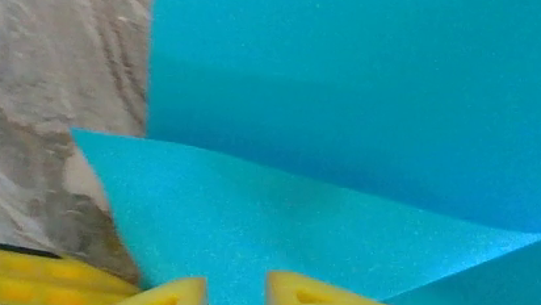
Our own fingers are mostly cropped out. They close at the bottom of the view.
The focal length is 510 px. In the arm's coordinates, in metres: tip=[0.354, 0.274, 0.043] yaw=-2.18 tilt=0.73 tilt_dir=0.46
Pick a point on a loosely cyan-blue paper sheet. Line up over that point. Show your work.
Loosely cyan-blue paper sheet: pixel (401, 34)
Spot straight below the gripper: (300, 257)
Gap right in the image ≈ 0.021 m
Gap up in the image ≈ 0.047 m
Image right, in the arm's axes = (cos(yaw), sin(yaw)) = (cos(-2.18), sin(-2.18)) = (-0.572, -0.820)
Image up, in the arm's axes = (-sin(yaw), cos(yaw)) = (0.820, -0.572)
Move = gap right × image right + gap up × image up = 0.021 × (-0.572, -0.820) + 0.047 × (0.820, -0.572) = (0.027, -0.044) m
New position = tip + move = (0.354, 0.274) + (0.027, -0.044) = (0.381, 0.230) m
Length of the move = √(0.027² + (-0.044)²) = 0.052 m
Lined up already (within 0.02 m)? 0.052 ≥ 0.02, so no
